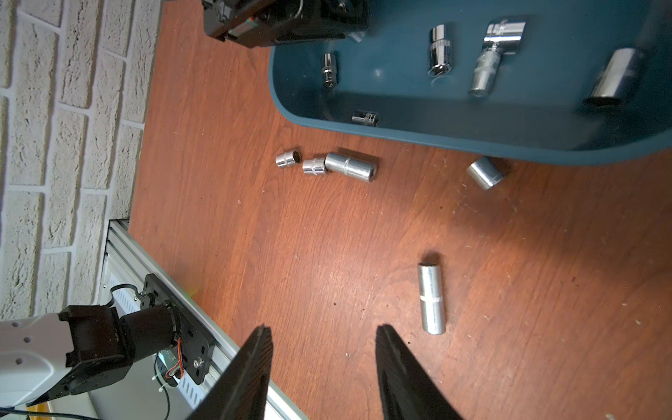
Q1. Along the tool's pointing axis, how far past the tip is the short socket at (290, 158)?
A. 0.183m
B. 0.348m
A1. A.

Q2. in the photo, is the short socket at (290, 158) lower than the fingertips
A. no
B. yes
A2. A.

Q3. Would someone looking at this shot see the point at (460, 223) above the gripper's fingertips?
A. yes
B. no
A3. A.

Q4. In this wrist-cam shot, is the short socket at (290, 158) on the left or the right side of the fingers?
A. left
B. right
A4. A.

